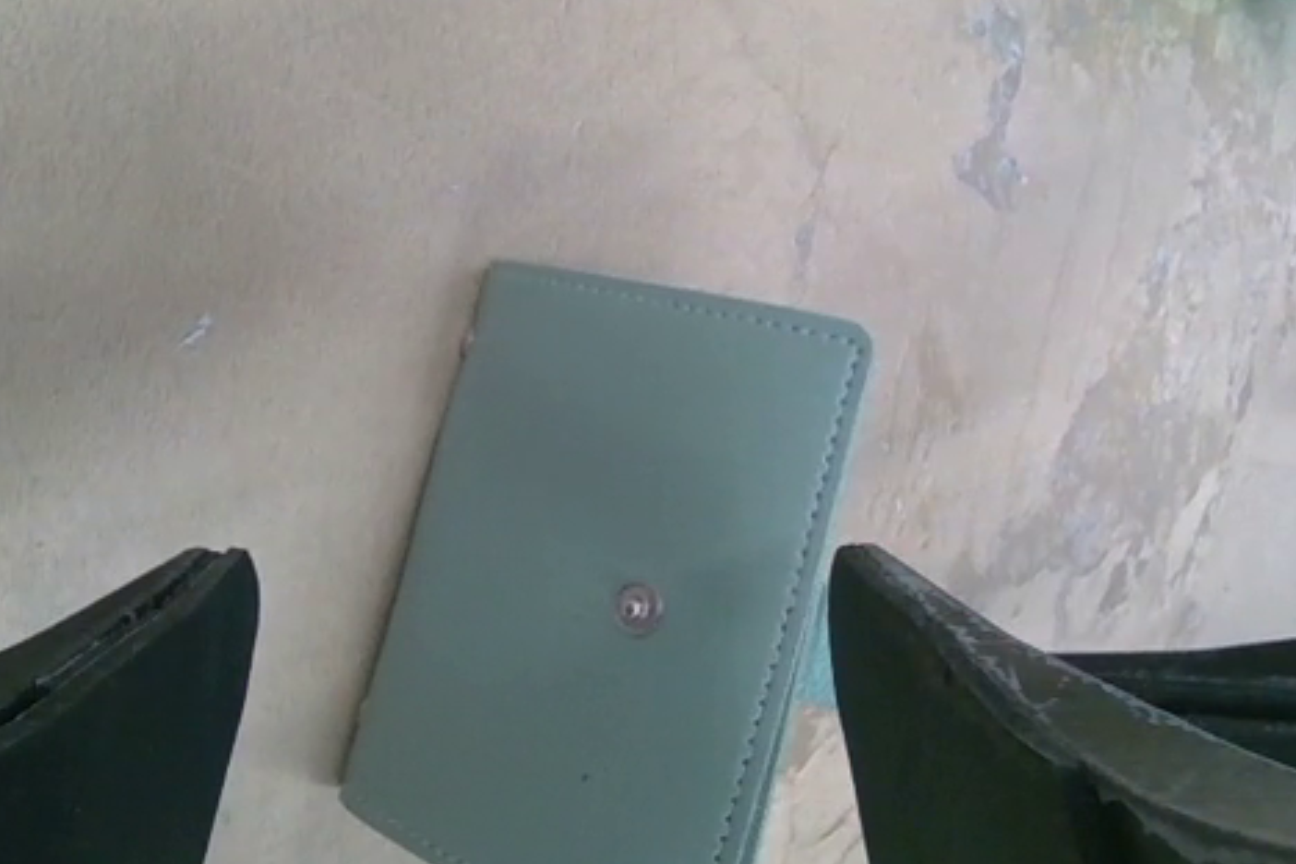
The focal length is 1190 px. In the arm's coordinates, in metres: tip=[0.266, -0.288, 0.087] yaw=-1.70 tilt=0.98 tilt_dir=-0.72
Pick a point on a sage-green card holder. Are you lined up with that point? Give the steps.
Sage-green card holder: pixel (577, 707)
Going straight down, the gripper lands at: (269, 494)
Gap right in the image ≈ 0.035 m
Gap up in the image ≈ -0.034 m
Image right, in the arm's axes = (cos(yaw), sin(yaw)) = (cos(-1.70), sin(-1.70)) = (-0.129, -0.992)
Image up, in the arm's axes = (-sin(yaw), cos(yaw)) = (0.992, -0.129)
Move = gap right × image right + gap up × image up = 0.035 × (-0.129, -0.992) + (-0.034) × (0.992, -0.129) = (-0.038, -0.030) m
Target = tip + move = (0.266, -0.288) + (-0.038, -0.030) = (0.228, -0.318) m
Length of the move = √((-0.038)² + (-0.030)²) = 0.048 m
Lined up (within 0.02 m)? 0.048 ≥ 0.02, so no
